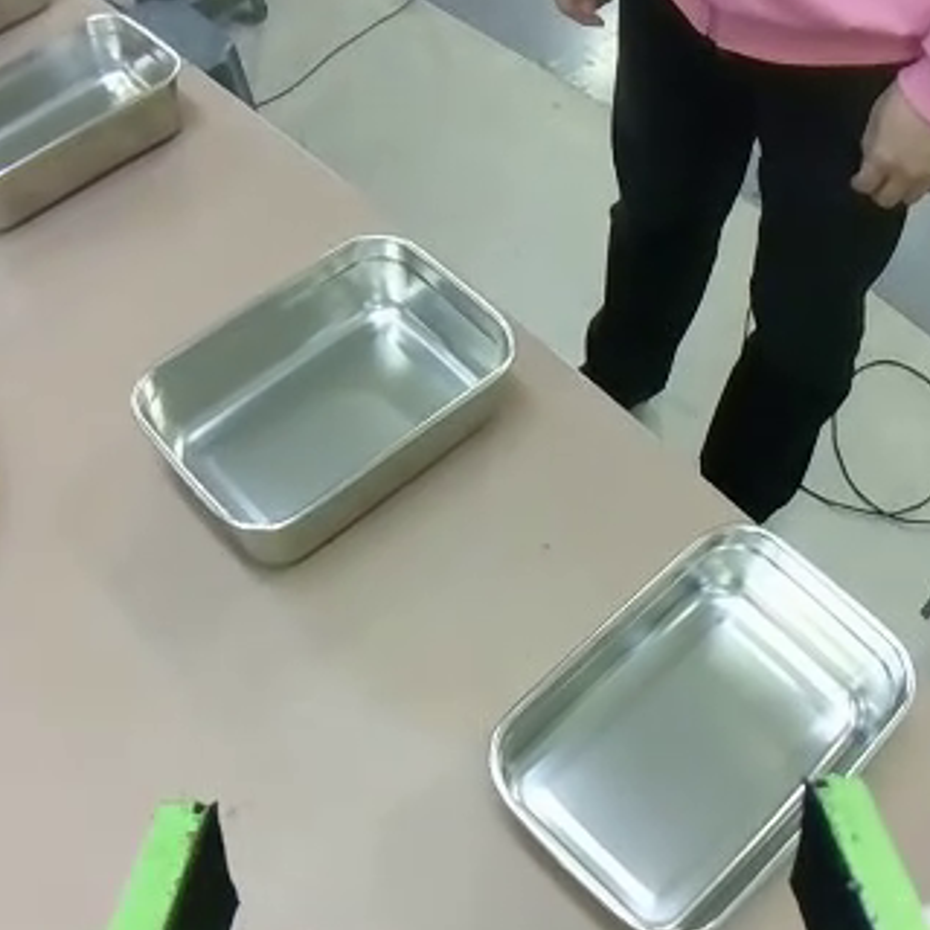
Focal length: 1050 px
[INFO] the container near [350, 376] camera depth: 60.3 cm
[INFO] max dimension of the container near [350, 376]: 18.9 cm
